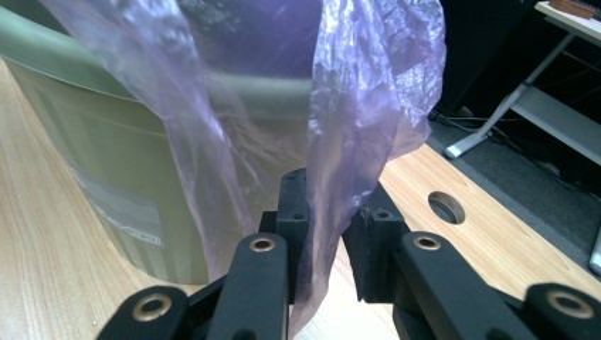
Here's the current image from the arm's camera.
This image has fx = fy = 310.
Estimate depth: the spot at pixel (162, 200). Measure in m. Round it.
0.15
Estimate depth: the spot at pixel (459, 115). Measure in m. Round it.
1.85
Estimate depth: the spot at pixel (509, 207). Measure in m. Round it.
1.47
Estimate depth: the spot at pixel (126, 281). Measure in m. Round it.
0.23
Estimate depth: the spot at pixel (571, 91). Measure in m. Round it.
1.55
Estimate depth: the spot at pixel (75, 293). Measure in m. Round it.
0.21
